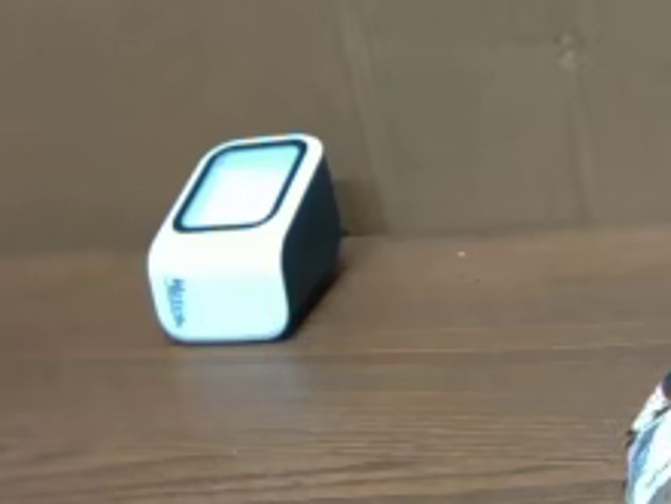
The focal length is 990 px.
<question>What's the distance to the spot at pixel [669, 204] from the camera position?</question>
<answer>About 60.2 centimeters</answer>
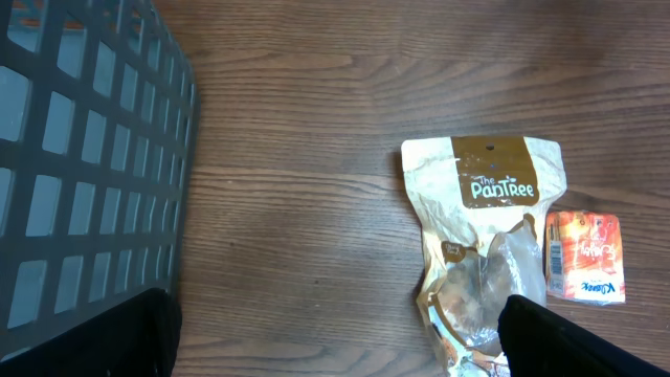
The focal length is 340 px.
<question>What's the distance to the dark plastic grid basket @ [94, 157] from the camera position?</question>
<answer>About 17.5 centimeters</answer>
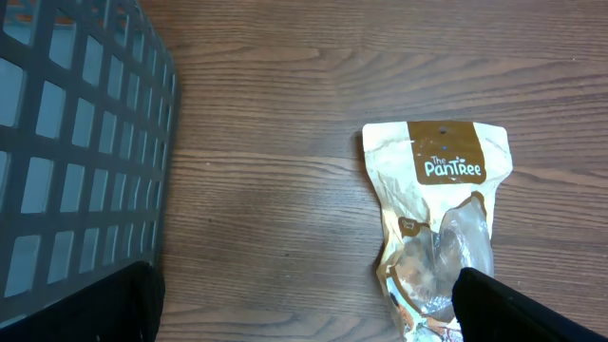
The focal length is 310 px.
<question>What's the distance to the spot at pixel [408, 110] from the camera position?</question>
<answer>About 33.9 centimeters</answer>
